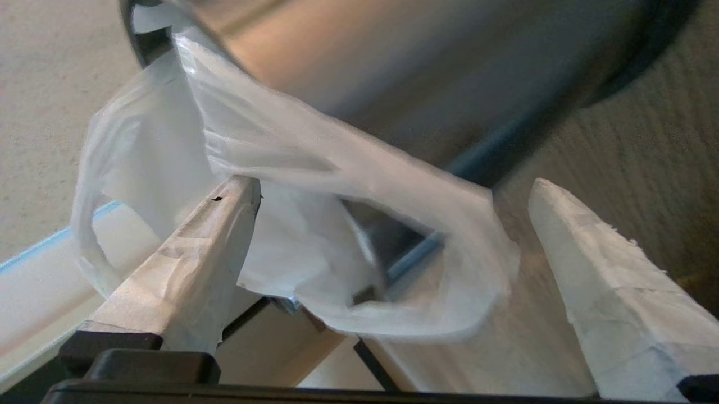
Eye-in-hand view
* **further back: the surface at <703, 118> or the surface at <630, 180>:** The surface at <630, 180>
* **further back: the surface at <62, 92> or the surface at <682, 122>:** The surface at <62, 92>
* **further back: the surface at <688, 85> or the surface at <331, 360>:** The surface at <331, 360>
